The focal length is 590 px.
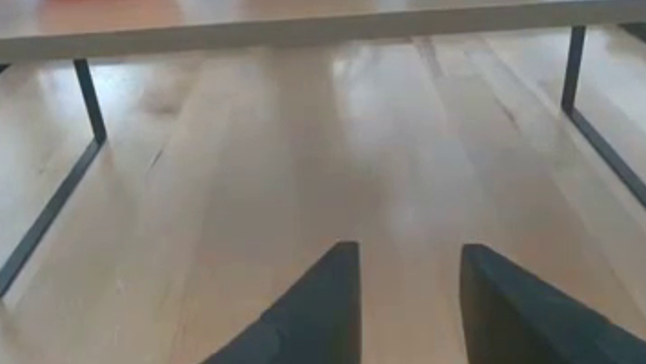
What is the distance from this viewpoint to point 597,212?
1.179 ft

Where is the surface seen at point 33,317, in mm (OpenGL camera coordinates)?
(-155, -73, -321)

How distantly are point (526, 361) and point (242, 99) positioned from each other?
503 millimetres

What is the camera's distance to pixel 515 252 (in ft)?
1.093

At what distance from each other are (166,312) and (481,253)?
24.9 centimetres

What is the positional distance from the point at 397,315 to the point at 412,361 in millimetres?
30

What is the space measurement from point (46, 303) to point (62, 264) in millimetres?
34

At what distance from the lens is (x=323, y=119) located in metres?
0.508

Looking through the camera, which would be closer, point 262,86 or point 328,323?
point 328,323

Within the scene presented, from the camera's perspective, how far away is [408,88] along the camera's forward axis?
0.548 metres

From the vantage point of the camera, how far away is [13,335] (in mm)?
309

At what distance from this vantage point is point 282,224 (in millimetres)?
378

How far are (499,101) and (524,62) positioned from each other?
10.2 cm

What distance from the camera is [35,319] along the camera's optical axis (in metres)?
0.319

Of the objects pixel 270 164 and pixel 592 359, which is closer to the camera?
pixel 592 359

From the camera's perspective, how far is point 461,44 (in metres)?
0.640

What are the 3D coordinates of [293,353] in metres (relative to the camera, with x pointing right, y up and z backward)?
(-0.003, -0.019, -0.067)

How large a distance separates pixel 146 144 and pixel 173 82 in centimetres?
13.5

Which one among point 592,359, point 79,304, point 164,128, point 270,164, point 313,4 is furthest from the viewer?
point 164,128

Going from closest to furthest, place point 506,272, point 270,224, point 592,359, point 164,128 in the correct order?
point 592,359 → point 506,272 → point 270,224 → point 164,128

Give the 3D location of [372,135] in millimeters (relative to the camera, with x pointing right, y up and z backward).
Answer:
(40, 37, -474)

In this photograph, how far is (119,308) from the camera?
12.68 inches

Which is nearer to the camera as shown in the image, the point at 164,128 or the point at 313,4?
the point at 313,4
